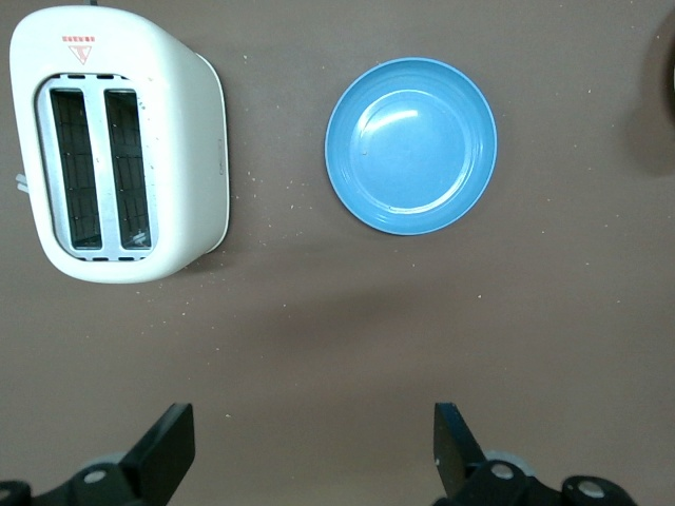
The spot at (84, 344) is at a depth of 53 cm.
The spot at (271, 462) is at a depth of 59 cm.
The spot at (547, 132) is at a depth of 49 cm.
The spot at (217, 393) is at a depth of 56 cm.
The spot at (606, 27) is at a depth of 47 cm.
